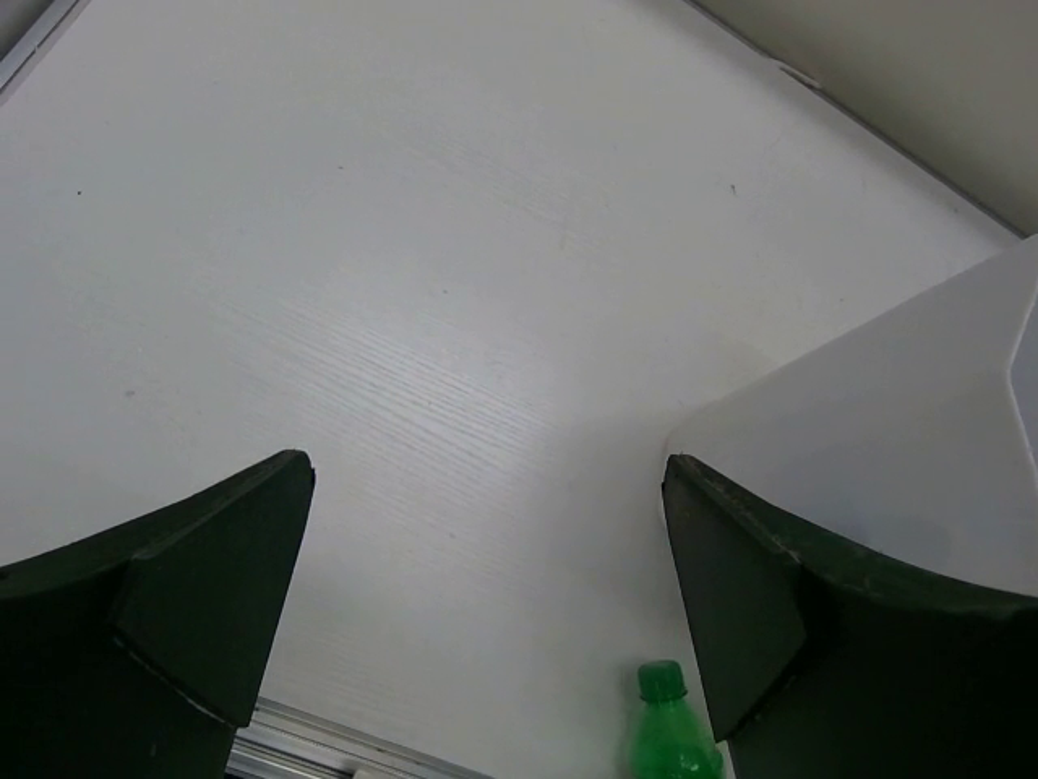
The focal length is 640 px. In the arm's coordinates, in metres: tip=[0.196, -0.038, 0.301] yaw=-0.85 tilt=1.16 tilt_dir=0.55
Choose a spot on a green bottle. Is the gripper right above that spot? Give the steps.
Green bottle: pixel (672, 747)
Where the gripper would land: (334, 522)
Offset right in the image ~ 0.212 m
Offset up in the image ~ -0.138 m
Image right, in the arm's axes = (cos(yaw), sin(yaw)) = (cos(-0.85), sin(-0.85)) = (0.660, -0.751)
Image up, in the arm's axes = (-sin(yaw), cos(yaw)) = (0.751, 0.660)
Move = offset right * image right + offset up * image up = 0.212 * (0.660, -0.751) + (-0.138) * (0.751, 0.660) = (0.036, -0.250) m
Goal = tip + move = (0.196, -0.038) + (0.036, -0.250) = (0.232, -0.288) m
Distance to move = sqrt(0.036**2 + (-0.250)**2) = 0.253 m
Lined up (within 0.02 m)? 0.253 >= 0.02, so no
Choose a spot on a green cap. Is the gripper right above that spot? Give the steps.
Green cap: pixel (660, 680)
Where the gripper would land: (334, 522)
Offset right in the image ~ 0.219 m
Offset up in the image ~ -0.103 m
Image right, in the arm's axes = (cos(yaw), sin(yaw)) = (cos(-0.85), sin(-0.85)) = (0.660, -0.751)
Image up, in the arm's axes = (-sin(yaw), cos(yaw)) = (0.751, 0.660)
Move = offset right * image right + offset up * image up = 0.219 * (0.660, -0.751) + (-0.103) * (0.751, 0.660) = (0.067, -0.232) m
Goal = tip + move = (0.196, -0.038) + (0.067, -0.232) = (0.263, -0.270) m
Distance to move = sqrt(0.067**2 + (-0.232)**2) = 0.241 m
Lined up (within 0.02 m)? 0.241 >= 0.02, so no
